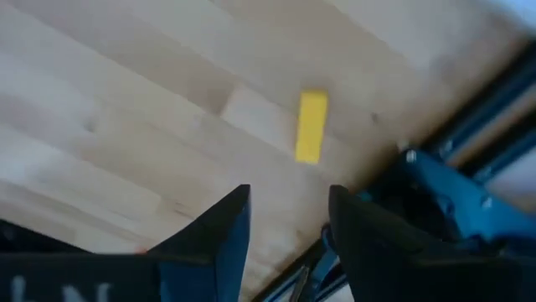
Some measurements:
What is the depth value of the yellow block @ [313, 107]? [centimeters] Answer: Around 26.4 centimeters.
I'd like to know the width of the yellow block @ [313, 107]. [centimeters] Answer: 2.4 centimeters
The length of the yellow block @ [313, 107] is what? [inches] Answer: Looks like 3.0 inches.
